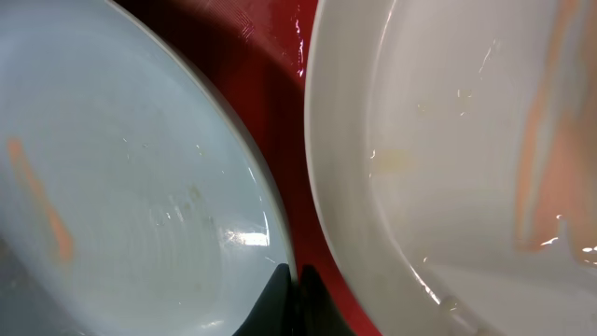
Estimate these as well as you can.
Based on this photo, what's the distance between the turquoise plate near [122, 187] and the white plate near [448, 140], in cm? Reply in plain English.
Going straight from the turquoise plate near [122, 187] to the white plate near [448, 140] covers 11.5 centimeters.
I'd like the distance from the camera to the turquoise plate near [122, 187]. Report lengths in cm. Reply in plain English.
From where the picture was taken, the turquoise plate near [122, 187] is about 11.7 centimeters away.
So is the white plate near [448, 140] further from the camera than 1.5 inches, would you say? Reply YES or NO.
YES.
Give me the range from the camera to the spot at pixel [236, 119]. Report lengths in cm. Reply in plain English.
The spot at pixel [236, 119] sits 9.6 centimeters from the camera.
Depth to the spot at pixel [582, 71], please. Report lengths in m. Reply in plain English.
Seen from the camera, the spot at pixel [582, 71] lies at a depth of 0.068 meters.
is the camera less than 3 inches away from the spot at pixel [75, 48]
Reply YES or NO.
NO.
